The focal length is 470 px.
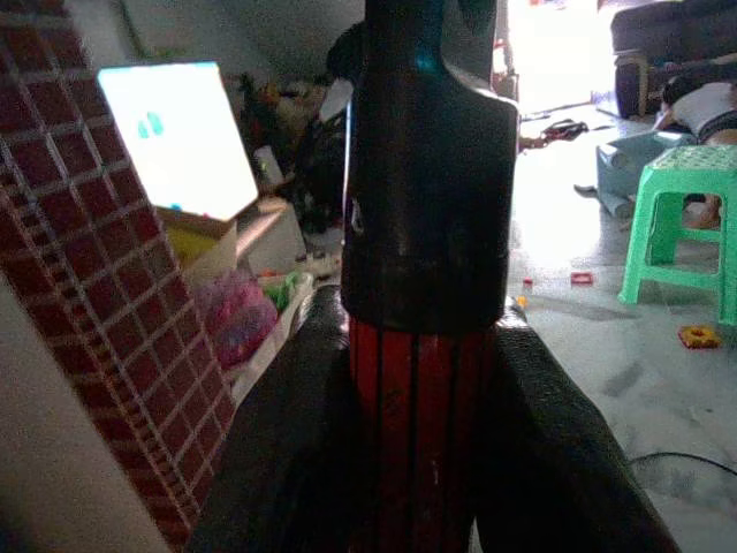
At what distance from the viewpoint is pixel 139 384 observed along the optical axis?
1.734 feet

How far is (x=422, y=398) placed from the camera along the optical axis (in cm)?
6.2

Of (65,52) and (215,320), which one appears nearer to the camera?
(65,52)

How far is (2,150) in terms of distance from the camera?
16.10 inches

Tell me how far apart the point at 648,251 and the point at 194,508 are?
54.36 inches

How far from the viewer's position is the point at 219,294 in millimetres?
891

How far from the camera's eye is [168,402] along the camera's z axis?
56.8 cm

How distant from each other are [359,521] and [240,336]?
84.9cm

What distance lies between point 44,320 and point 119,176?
173 millimetres

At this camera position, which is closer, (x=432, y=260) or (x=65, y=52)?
(x=432, y=260)

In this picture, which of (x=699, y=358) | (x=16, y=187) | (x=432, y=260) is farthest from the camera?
(x=699, y=358)

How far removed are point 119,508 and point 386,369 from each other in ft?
2.383

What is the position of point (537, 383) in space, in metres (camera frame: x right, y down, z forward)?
(0.021, 0.014, 0.062)

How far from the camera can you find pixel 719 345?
112.9 cm

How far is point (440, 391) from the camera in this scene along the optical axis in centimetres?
6.2

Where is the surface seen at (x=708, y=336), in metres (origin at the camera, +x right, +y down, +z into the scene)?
(0.816, 0.149, 1.143)

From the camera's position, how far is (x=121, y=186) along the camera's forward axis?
1.744 ft
